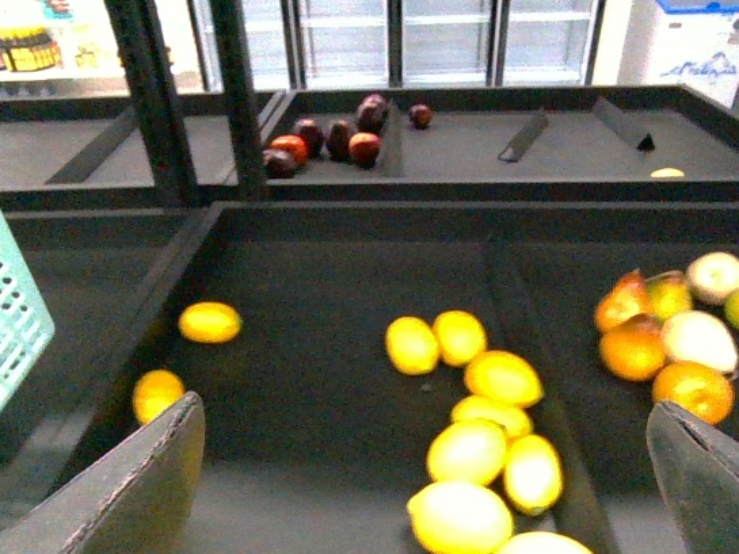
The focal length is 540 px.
Please report the distance between the lens and the lemons near (461, 519). Report lengths in inches. No need to be exact. Leave out the unit.
18

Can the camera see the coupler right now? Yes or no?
no

Is the distance from the camera to the surface at (159, 27) smaller than the distance from the camera to the surface at (445, 377)? Yes or no?
no

